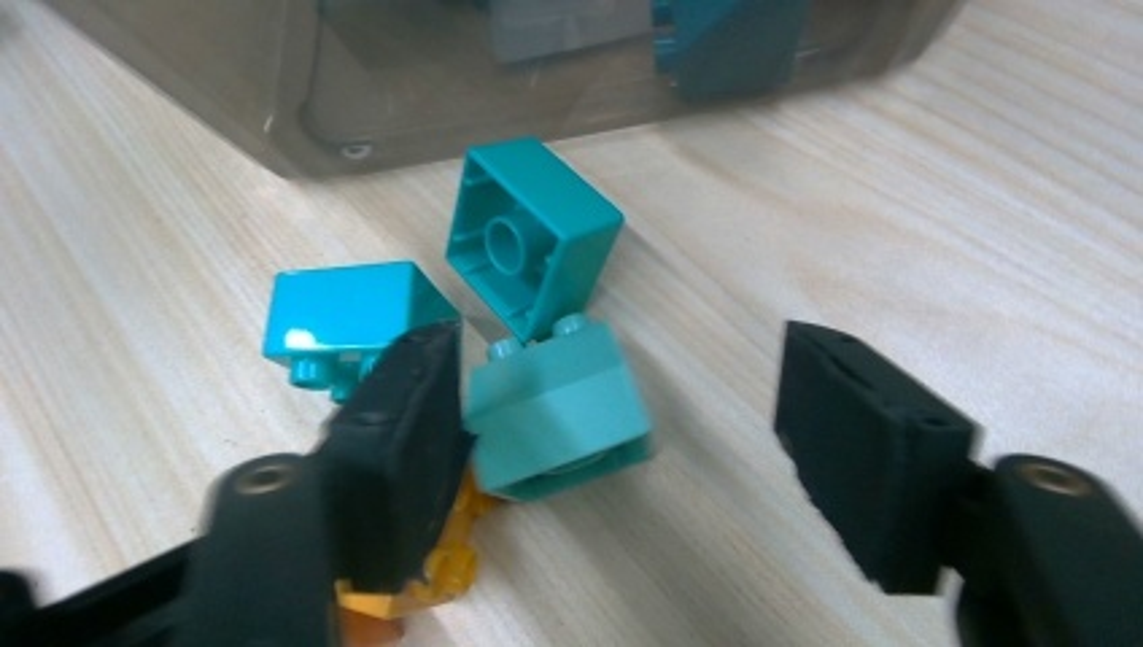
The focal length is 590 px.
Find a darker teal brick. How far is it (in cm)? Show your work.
Location: (532, 235)
Opposite edges: (463, 171), (589, 297)
Size in pixels = sqrt((589 - 463)^2 + (297 - 171)^2) = 178 px
Physical size: about 3.9 cm
Distance from the camera = focal length * physical size / size in pixels = 590 * 3.9 / 178 = 12.9 cm
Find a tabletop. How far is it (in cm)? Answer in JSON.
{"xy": [944, 203], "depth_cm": 14.0}
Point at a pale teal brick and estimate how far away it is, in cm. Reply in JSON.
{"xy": [562, 411], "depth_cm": 10.4}
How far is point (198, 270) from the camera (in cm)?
16.9
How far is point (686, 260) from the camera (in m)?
0.15
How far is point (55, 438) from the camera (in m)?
0.16
